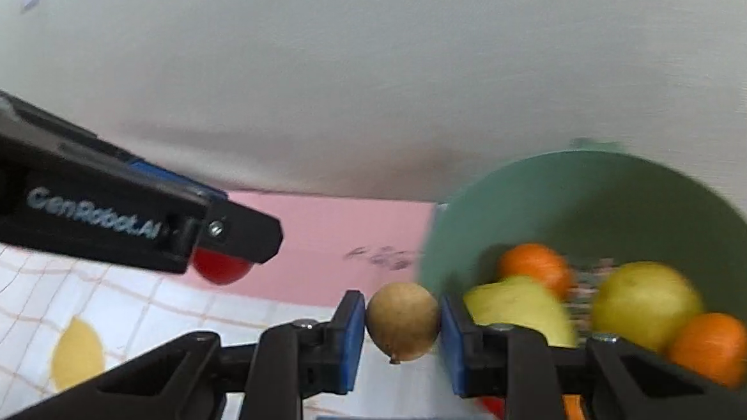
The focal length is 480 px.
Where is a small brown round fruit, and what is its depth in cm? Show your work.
Pixel: (401, 321)
Opposite edges: (402, 282), (402, 362)
Span in the image = 362 - 282 = 80 px
Physical span ≈ 2.4 cm
Depth = focal length · physical span / span in the image = 480 · 2.4 / 80 = 14.4 cm
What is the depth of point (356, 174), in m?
0.397
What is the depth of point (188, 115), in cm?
41.4
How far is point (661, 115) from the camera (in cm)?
32.1
